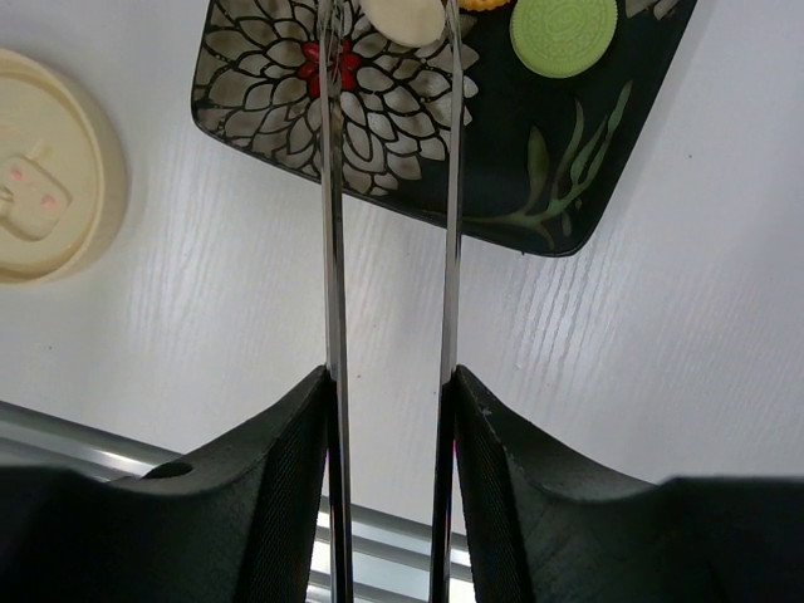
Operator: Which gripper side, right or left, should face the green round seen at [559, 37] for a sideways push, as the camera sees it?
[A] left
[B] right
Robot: B
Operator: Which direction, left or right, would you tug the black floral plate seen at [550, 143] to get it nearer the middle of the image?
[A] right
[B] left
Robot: B
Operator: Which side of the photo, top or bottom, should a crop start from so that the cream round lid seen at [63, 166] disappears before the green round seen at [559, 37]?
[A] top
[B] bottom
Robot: B
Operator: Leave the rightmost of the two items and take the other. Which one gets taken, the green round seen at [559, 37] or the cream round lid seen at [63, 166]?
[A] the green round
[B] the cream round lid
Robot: B
